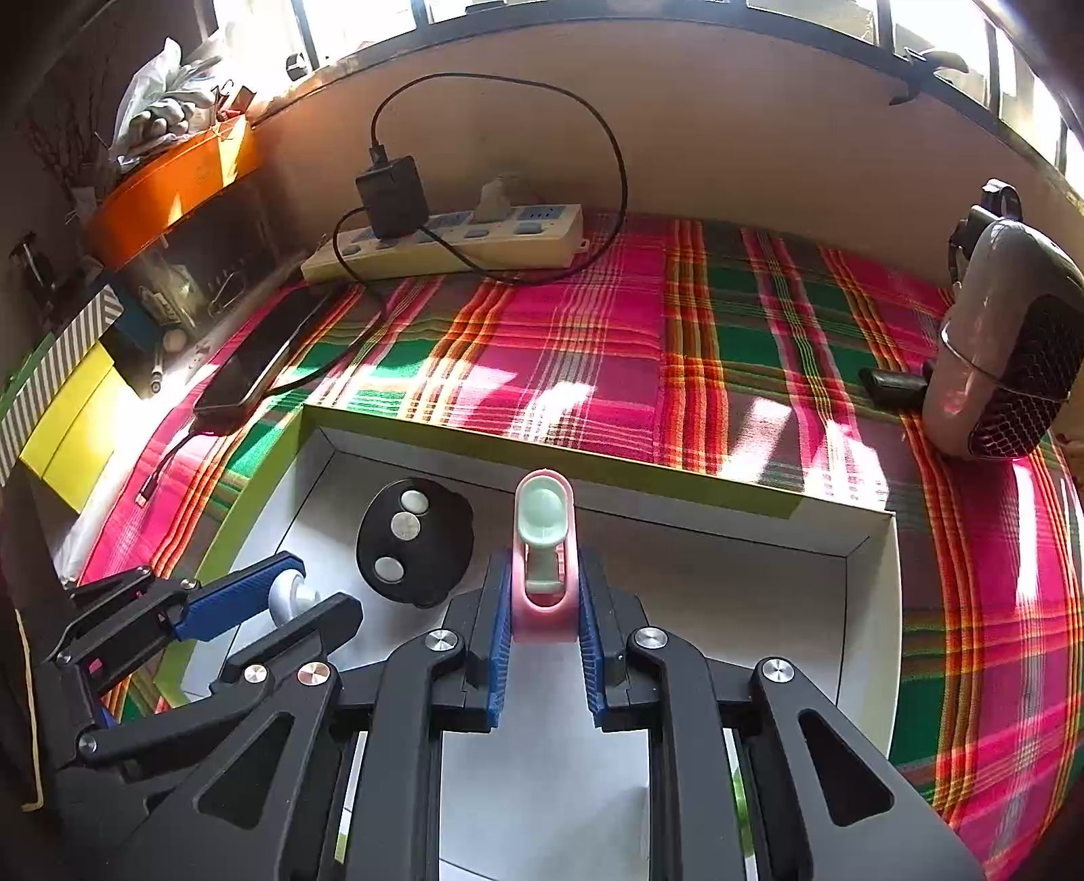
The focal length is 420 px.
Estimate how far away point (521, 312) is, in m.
0.246
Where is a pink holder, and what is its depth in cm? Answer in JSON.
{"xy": [536, 622], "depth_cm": 10.3}
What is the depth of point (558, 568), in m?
0.109
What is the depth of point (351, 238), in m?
0.338
